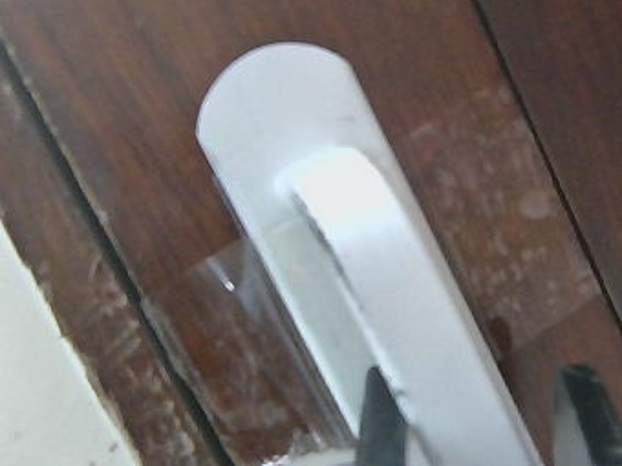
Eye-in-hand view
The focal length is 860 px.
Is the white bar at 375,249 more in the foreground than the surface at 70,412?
yes
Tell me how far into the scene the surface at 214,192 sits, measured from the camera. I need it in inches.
6.1 in
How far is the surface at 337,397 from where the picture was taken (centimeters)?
15.7 cm
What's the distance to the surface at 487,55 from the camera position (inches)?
6.2 in
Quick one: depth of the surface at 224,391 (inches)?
6.2 in
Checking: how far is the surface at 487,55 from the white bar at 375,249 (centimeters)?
4.8 cm
